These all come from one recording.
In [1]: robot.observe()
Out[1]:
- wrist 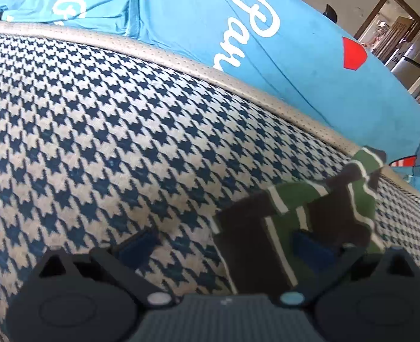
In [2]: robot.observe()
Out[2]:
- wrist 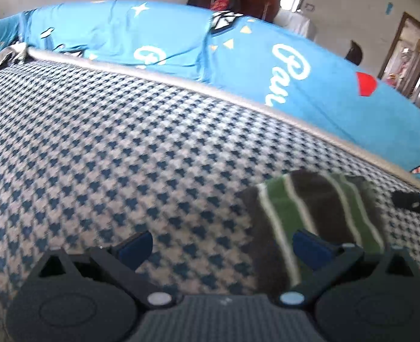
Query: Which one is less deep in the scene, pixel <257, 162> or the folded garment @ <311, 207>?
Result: folded garment @ <311, 207>
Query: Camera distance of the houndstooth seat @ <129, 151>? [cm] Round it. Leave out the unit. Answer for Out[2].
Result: 27
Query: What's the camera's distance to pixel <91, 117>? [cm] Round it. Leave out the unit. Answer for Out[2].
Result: 30
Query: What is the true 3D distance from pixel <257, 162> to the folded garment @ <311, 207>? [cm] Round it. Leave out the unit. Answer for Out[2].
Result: 12
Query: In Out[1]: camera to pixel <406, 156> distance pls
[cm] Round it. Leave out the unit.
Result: 36
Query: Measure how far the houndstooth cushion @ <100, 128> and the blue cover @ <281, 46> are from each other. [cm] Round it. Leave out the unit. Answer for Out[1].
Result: 27
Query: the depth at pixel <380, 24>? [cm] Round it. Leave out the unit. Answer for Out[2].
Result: 231
